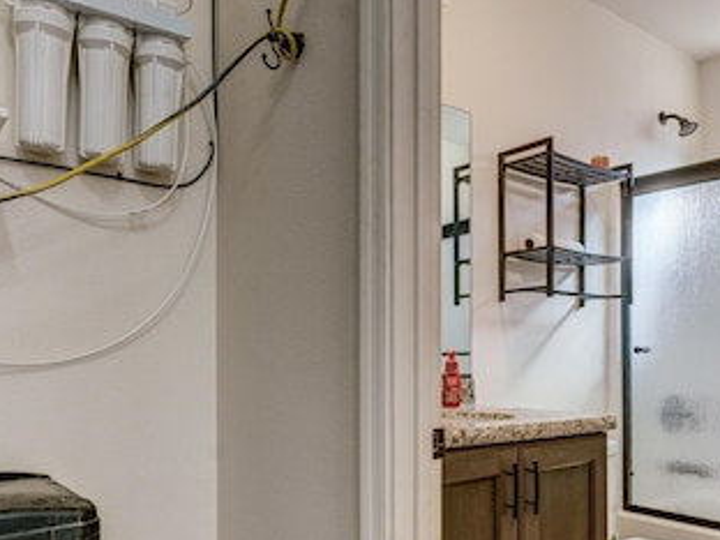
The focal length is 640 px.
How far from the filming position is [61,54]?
56.4 inches

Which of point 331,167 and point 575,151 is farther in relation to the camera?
point 575,151

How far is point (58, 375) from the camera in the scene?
4.76ft

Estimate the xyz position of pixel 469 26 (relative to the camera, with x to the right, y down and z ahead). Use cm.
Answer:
(42, -90, 252)

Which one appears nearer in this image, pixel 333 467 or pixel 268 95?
pixel 333 467

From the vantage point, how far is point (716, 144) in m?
3.52

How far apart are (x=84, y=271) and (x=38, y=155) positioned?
266 millimetres

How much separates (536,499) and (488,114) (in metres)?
1.50

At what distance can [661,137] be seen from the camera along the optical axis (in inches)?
132

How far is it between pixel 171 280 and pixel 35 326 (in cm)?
33

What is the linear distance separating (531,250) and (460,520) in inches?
51.4

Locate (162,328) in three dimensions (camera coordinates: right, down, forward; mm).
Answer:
(-488, 153, 1602)

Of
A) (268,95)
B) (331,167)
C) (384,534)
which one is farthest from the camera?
(268,95)

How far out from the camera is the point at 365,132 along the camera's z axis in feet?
3.73

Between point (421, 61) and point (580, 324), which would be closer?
point (421, 61)

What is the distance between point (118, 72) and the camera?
1498 mm

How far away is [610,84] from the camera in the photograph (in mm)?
3091

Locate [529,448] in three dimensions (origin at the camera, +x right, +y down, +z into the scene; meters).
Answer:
(0.46, 0.48, 1.66)

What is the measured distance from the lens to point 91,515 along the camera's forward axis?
106 cm

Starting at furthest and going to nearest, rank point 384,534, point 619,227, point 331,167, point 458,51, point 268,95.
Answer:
point 619,227
point 458,51
point 268,95
point 331,167
point 384,534

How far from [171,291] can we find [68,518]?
69cm

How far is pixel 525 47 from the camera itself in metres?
2.73

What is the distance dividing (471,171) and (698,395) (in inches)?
59.1
